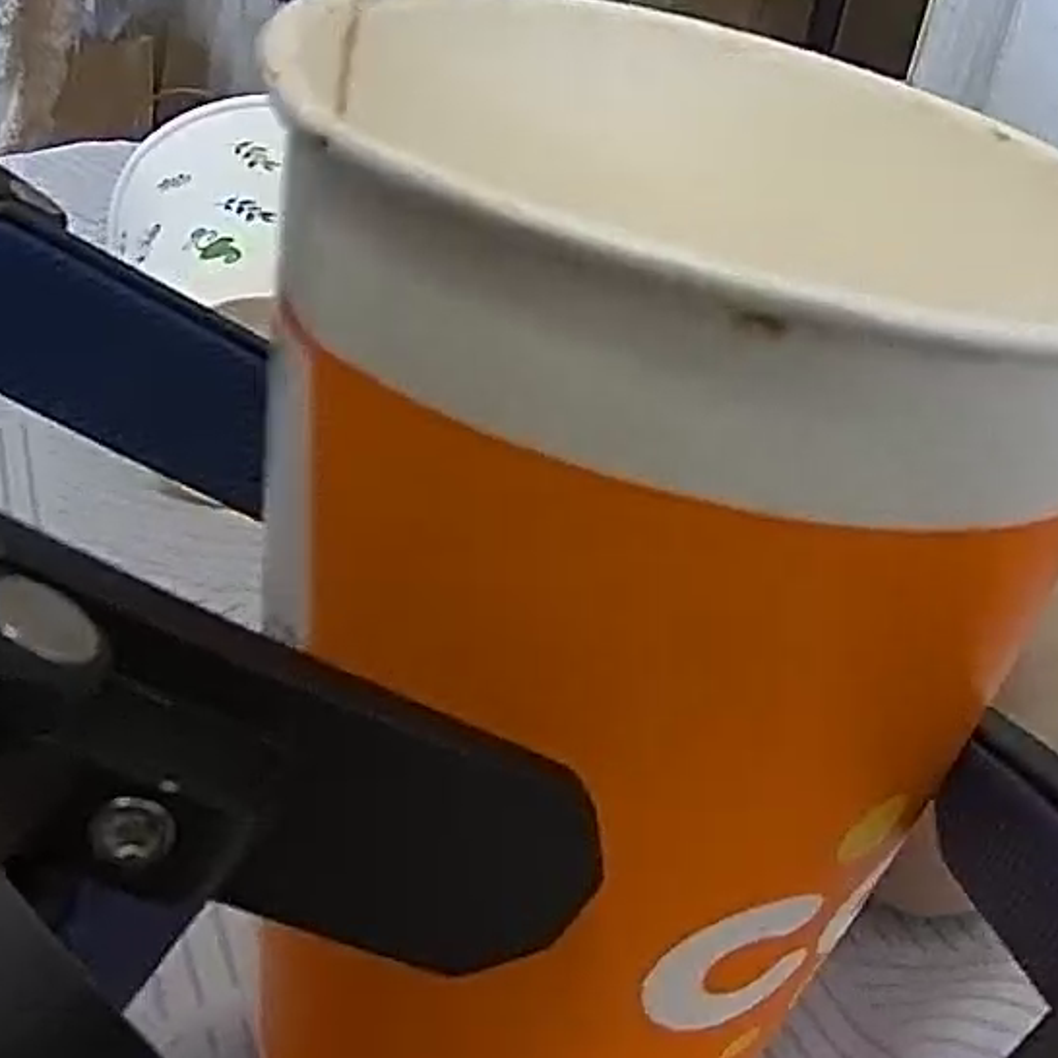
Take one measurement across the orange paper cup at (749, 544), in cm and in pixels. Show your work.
Real size ~ 10.4 cm
Endpoints: (749, 35), (749, 1055)
Apparent size = 1055 - 35 = 1020 px
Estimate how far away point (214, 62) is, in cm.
146.6
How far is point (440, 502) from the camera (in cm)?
10.0
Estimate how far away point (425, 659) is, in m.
0.11
